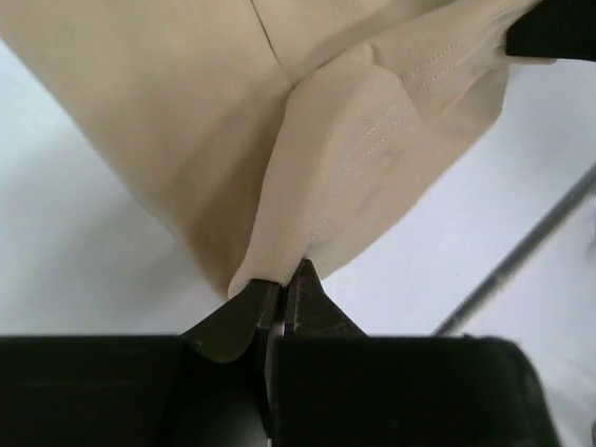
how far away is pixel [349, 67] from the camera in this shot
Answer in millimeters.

Looks like 191 mm.

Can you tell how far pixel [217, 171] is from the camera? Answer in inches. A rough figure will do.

Maybe 9 in.

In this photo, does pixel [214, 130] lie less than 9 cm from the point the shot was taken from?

No.

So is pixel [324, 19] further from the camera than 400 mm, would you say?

No.

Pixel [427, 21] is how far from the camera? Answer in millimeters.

Its depth is about 186 mm.

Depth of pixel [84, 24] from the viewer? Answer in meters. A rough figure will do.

Pixel [84, 24] sits about 0.17 m away.

